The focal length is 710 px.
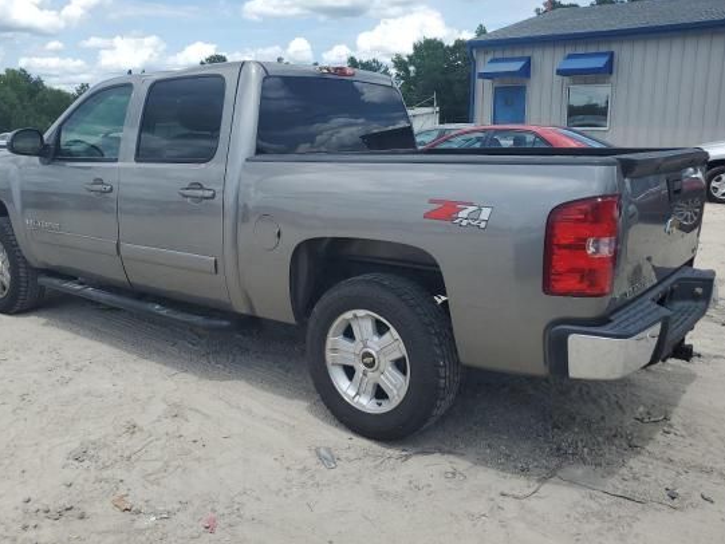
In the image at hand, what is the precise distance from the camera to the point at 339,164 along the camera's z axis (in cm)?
355

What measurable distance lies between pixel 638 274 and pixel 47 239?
4095 mm

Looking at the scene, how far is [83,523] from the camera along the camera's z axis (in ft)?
9.64

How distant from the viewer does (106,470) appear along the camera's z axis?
3.34 m

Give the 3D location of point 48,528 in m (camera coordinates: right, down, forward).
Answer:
(-1.28, 1.04, 2.90)

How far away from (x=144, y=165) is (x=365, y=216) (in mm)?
1789

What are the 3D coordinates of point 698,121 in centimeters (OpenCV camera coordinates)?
(775, -347, 1625)

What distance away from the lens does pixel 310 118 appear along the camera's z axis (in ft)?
14.1

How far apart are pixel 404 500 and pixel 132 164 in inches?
108

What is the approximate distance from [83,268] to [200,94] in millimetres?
1670

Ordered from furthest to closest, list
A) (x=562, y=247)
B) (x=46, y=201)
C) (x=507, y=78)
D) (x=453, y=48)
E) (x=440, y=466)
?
(x=453, y=48) → (x=507, y=78) → (x=46, y=201) → (x=440, y=466) → (x=562, y=247)

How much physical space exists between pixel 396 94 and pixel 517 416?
8.19ft

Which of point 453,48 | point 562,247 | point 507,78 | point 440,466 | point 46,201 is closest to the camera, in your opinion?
point 562,247

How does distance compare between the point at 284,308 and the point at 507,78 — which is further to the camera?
the point at 507,78

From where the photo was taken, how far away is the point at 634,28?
647 inches

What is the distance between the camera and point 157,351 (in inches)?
194

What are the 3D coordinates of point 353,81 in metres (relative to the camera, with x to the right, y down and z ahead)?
(-0.06, -1.28, 4.72)

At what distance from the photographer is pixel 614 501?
3.06m

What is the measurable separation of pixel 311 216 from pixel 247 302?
0.76m

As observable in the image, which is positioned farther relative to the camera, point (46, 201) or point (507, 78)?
point (507, 78)

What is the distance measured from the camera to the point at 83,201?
4.84m

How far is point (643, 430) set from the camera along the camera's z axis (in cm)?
370

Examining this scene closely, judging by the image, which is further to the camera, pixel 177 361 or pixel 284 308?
pixel 177 361
